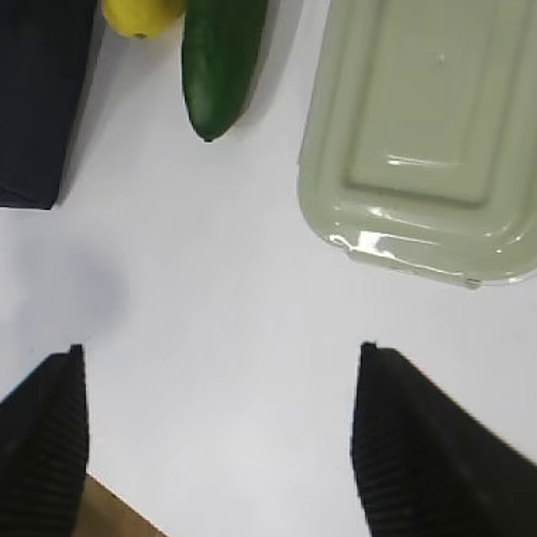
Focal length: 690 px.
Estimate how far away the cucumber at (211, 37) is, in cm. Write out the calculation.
Physical span ≈ 3.7 cm
Edge pixels: (185, 35), (259, 42)
Span in pixels = sqrt((259 - 185)^2 + (42 - 35)^2) = 74 px
Distance from the camera = focal length * physical span / span in pixels = 690 * 3.7 / 74 = 34.5 cm
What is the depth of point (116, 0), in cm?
37.0
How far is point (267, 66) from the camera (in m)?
0.357
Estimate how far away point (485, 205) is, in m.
0.233
